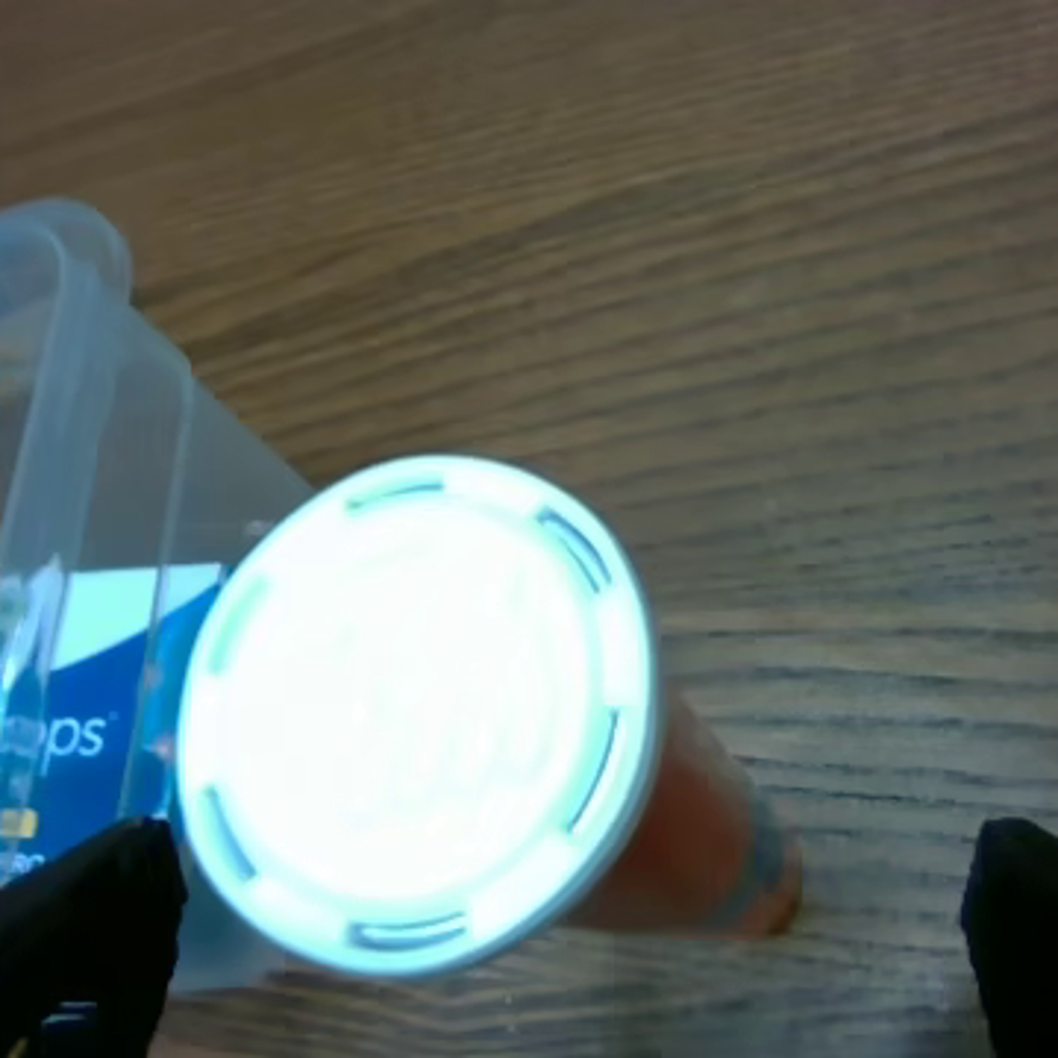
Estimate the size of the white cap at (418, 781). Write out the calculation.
True span ≈ 3.4 cm
Edges: (418, 459), (418, 974)
Span in the image = 974 − 459 = 515 px
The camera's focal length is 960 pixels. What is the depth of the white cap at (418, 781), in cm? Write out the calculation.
Depth = focal length × true span ÷ span in the image = 960 × 3.4 ÷ 515 = 6.3 cm
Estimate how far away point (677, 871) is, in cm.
8.4
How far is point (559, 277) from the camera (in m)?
0.250
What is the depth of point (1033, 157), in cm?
22.0
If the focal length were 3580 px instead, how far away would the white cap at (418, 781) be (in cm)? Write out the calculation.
Depth = focal length × true span ÷ span in the image = 3580 × 3.4 ÷ 515 = 23.6 cm
